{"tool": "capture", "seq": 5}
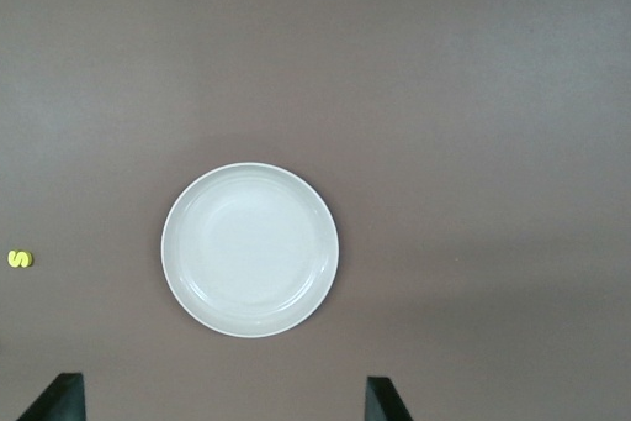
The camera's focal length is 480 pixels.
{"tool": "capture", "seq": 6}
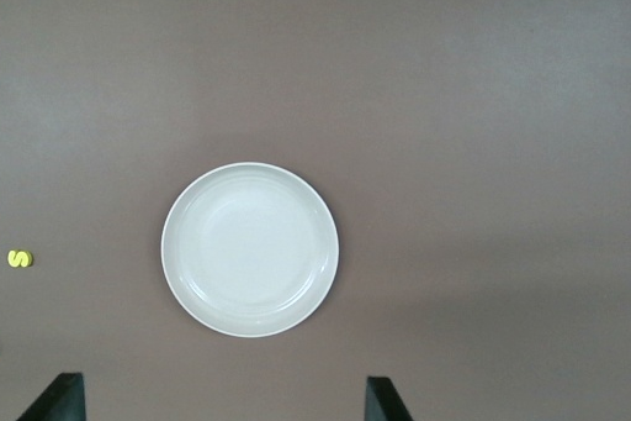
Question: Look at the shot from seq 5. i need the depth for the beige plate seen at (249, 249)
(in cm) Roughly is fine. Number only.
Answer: 55

